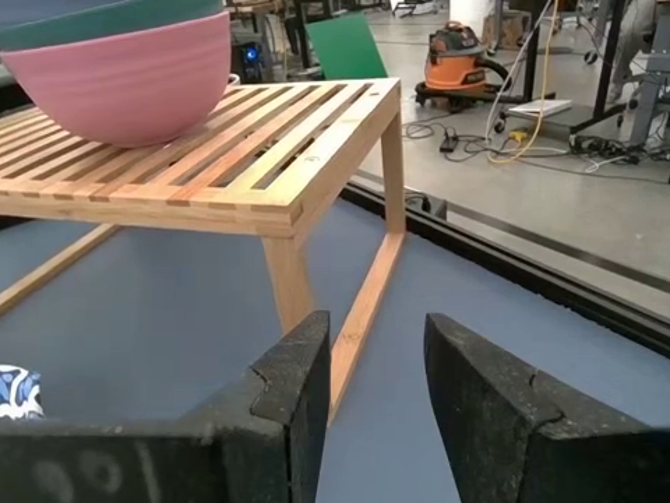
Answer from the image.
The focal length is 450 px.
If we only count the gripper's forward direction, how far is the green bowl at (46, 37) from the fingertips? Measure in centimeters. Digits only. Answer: 18.9
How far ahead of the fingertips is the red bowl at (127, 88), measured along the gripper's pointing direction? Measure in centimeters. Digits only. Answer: 19.3
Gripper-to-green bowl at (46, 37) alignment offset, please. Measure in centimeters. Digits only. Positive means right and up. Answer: (-17.9, +8.2)
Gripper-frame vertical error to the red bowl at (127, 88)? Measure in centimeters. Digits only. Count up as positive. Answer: +5.3
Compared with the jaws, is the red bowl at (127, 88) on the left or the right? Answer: left
